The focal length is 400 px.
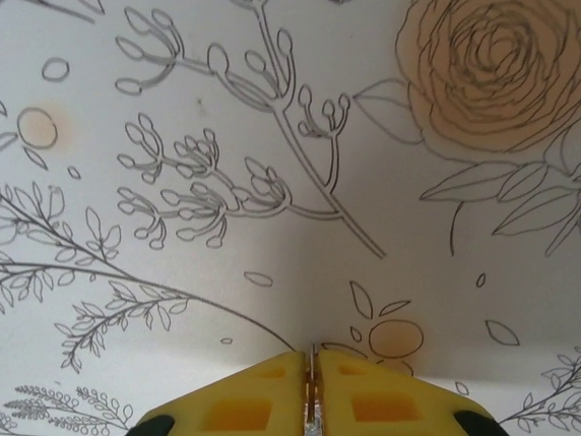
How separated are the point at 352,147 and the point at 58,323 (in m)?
0.09

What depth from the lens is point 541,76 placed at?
7.2 centimetres

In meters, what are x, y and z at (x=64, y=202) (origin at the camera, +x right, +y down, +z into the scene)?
(-0.052, -0.004, 0.093)

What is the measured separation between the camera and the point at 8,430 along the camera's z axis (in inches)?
4.70

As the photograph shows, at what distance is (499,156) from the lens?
0.255ft

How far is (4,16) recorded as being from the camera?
82 millimetres

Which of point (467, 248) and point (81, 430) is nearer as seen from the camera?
point (467, 248)

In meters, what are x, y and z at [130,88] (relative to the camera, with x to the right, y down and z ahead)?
(-0.033, -0.027, 0.083)

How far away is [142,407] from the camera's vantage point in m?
0.11

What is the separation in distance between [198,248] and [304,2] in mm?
56

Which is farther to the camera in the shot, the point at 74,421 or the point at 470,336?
the point at 74,421

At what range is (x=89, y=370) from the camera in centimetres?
10.8

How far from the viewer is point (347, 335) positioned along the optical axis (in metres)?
0.10

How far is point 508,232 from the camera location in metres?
0.08

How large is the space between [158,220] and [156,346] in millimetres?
35

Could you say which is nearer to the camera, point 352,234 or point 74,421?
point 352,234

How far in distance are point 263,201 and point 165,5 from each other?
0.04 meters
